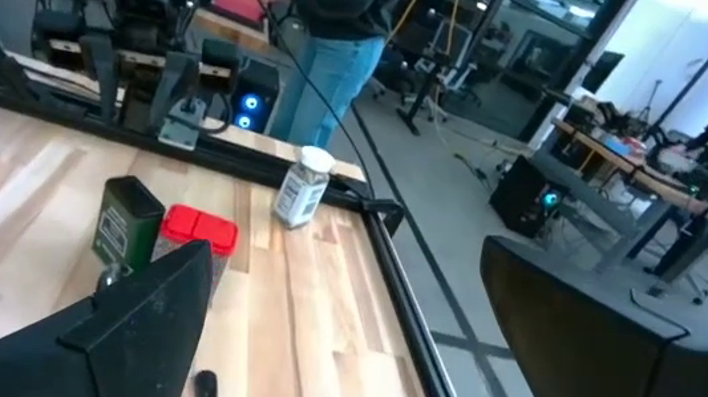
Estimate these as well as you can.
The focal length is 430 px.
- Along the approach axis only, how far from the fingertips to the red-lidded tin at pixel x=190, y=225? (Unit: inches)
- Approximately 9.8 in
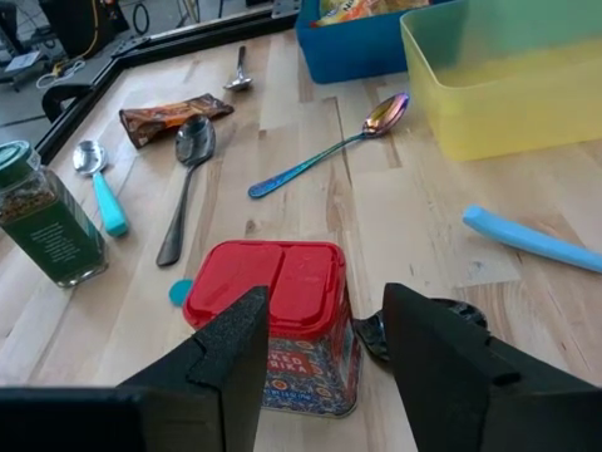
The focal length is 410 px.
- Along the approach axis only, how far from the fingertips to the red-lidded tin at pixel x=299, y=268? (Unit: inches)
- Approximately 2.3 in
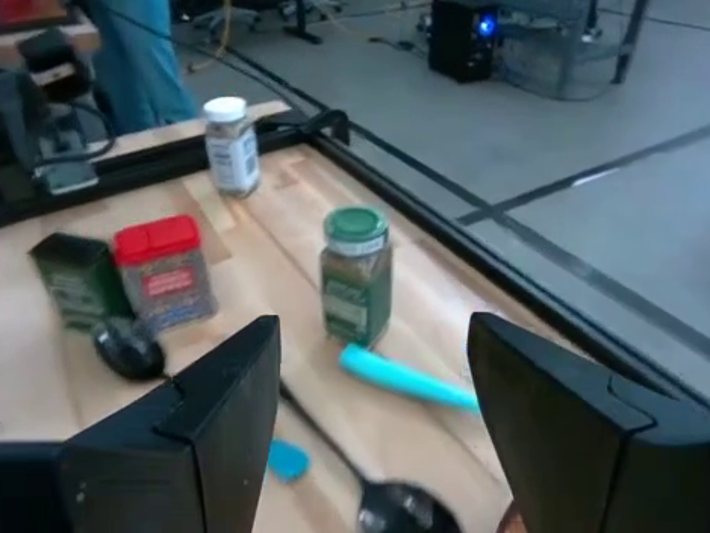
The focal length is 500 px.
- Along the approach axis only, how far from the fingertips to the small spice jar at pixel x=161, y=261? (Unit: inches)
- Approximately 10.1 in
